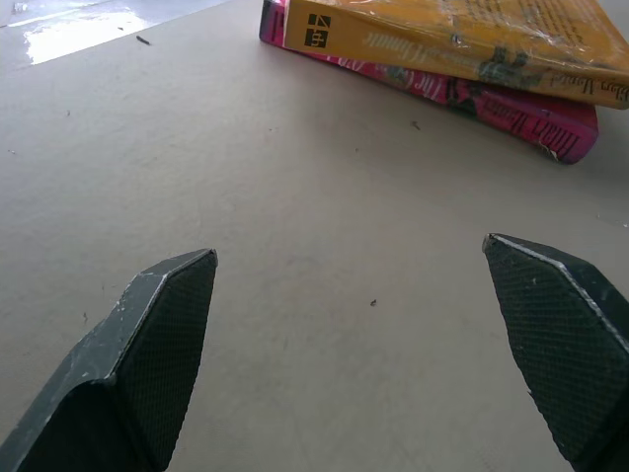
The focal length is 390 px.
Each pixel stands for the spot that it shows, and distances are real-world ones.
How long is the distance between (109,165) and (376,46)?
0.153 meters

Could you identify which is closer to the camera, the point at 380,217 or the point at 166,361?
the point at 166,361

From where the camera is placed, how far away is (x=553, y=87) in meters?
0.224

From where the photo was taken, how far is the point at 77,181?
159mm

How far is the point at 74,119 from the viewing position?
17.9 centimetres

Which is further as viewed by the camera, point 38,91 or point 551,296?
point 38,91

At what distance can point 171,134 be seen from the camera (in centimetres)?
18.7

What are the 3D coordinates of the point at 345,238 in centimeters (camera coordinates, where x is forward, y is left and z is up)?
(17.2, -1.4, -0.1)

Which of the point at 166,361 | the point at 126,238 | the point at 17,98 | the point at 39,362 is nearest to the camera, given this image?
the point at 166,361

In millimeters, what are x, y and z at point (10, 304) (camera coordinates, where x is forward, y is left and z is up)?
(125, 99, -22)

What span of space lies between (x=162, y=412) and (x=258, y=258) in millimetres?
90

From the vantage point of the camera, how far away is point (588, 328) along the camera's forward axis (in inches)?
2.53

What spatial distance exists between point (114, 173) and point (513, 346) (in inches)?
6.36

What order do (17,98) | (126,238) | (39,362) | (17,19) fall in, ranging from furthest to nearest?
(17,19), (17,98), (126,238), (39,362)

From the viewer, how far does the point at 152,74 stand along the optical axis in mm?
213

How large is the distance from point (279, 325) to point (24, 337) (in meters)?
0.081

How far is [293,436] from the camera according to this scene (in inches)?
4.67

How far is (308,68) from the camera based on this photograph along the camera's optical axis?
0.249m

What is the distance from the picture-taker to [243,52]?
24.4 cm

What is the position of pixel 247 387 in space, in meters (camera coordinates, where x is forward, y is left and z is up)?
(0.124, 0.021, -0.049)

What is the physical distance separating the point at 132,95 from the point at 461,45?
7.00 inches

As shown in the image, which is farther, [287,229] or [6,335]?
[287,229]

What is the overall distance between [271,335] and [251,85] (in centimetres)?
15.2
